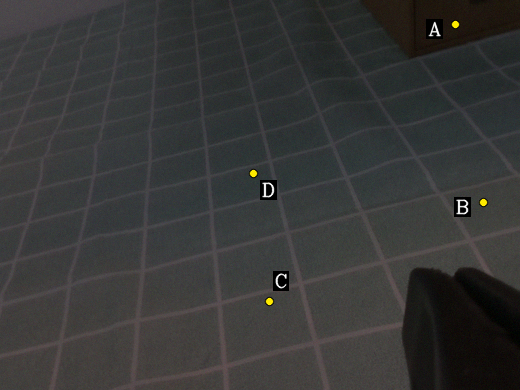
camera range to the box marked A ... 39.1 cm
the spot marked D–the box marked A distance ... 20.3 cm
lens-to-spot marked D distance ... 34.3 cm
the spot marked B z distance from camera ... 27.7 cm
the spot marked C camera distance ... 26.0 cm
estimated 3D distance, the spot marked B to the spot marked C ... 13.1 cm
